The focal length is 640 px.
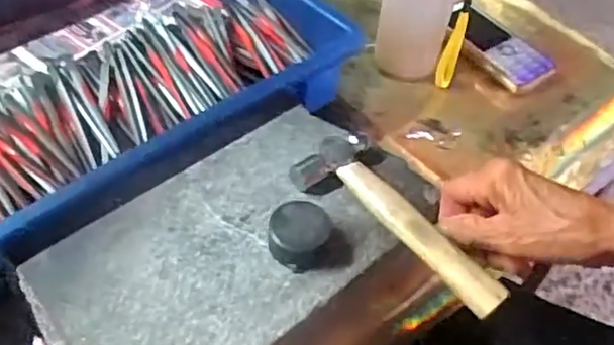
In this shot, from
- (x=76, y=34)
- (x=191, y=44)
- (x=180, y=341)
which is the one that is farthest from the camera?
(x=76, y=34)

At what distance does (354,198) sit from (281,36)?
0.650 ft

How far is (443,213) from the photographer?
430 millimetres

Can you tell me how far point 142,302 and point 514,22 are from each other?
484 millimetres

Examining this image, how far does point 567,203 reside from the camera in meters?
0.37

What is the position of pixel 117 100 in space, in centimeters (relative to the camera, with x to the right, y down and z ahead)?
(-13.8, -5.3, 46.1)

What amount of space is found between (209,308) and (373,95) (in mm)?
288

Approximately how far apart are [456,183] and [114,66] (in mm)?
264

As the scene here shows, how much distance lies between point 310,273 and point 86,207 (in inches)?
5.75

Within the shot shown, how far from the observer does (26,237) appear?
14.76 inches

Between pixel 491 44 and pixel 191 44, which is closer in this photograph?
pixel 191 44

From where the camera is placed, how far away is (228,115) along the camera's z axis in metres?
0.45

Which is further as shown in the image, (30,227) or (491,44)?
(491,44)

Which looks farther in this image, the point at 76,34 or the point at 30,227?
the point at 76,34

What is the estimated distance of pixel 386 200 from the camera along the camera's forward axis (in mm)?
405

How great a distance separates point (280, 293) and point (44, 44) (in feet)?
1.17

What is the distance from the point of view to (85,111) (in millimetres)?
449

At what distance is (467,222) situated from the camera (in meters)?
0.40

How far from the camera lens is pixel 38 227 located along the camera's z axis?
38.0 cm

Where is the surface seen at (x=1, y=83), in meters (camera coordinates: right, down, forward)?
(-0.260, -0.076, 0.540)

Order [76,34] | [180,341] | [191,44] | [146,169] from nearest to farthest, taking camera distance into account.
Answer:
[180,341]
[146,169]
[191,44]
[76,34]

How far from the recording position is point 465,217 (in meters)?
0.40

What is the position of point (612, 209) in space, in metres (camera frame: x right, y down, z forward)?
(0.173, 0.021, 0.360)
